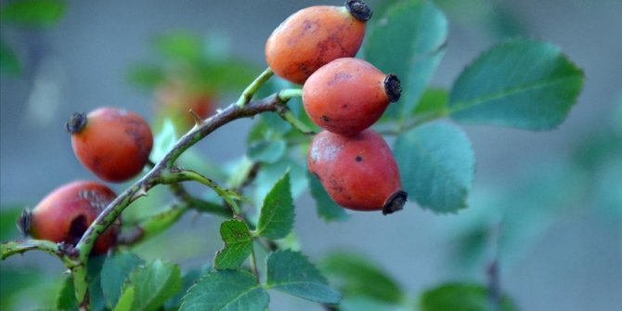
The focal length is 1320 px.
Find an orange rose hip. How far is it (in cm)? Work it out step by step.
Pixel: (357, 171)
Edges: (313, 140), (405, 202)
Apparent span = sqrt((405 - 313)^2 + (202 - 140)^2) = 111 px
True span: about 2.0 cm
Distance from the camera = focal length * true span / apparent span = 1320 * 2.0 / 111 = 23.8 cm
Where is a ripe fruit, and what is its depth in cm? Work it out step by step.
Pixel: (348, 95)
Edges: (304, 103), (399, 85)
Apparent span = sqrt((399 - 304)^2 + (103 - 85)^2) = 97 px
True span: about 1.7 cm
Distance from the camera = focal length * true span / apparent span = 1320 * 1.7 / 97 = 23.1 cm
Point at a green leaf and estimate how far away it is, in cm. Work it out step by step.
Pixel: (517, 86)
Edges: (449, 97), (582, 77)
Apparent span = sqrt((582 - 449)^2 + (97 - 77)^2) = 134 px
True span: about 3.1 cm
Distance from the camera = focal length * true span / apparent span = 1320 * 3.1 / 134 = 30.5 cm
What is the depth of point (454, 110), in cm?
31.8
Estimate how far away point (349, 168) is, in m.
0.24
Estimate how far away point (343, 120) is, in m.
0.23
